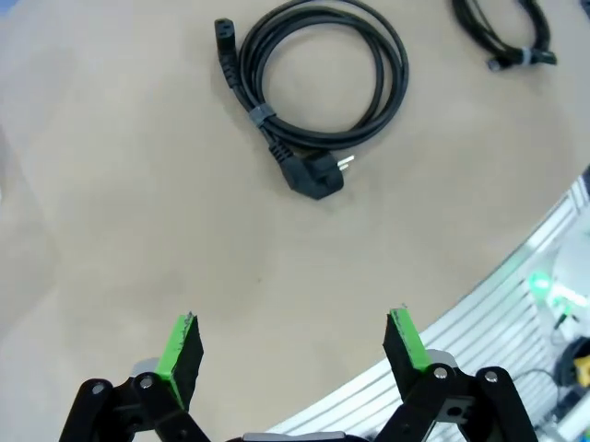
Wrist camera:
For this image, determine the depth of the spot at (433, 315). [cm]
31.3 centimeters
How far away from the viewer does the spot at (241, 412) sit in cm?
30.8 centimeters
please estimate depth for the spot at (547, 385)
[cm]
51.7 centimeters
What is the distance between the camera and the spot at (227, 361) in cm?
30.0 centimeters
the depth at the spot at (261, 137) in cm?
28.2 centimeters
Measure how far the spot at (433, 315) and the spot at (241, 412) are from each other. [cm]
22.2 centimeters
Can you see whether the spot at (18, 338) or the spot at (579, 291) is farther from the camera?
the spot at (579, 291)
